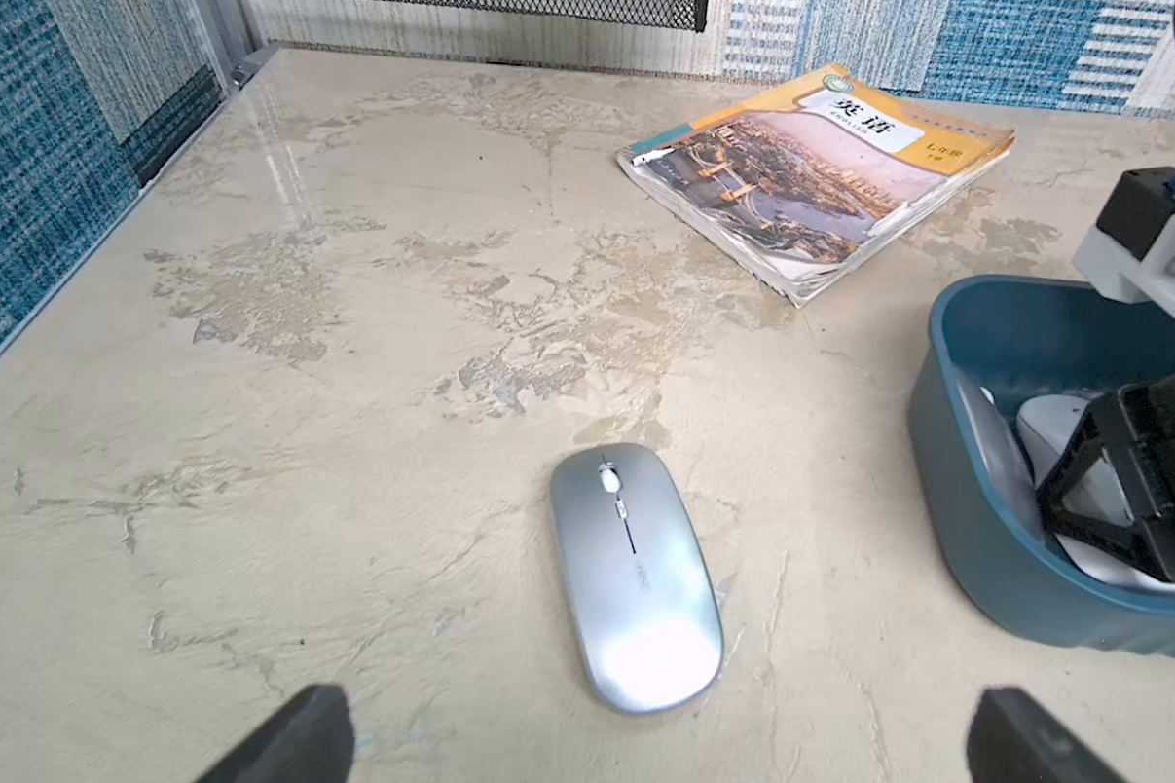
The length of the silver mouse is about 103 mm.
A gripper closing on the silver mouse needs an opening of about 54 mm.
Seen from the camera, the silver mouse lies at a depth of 253 mm.
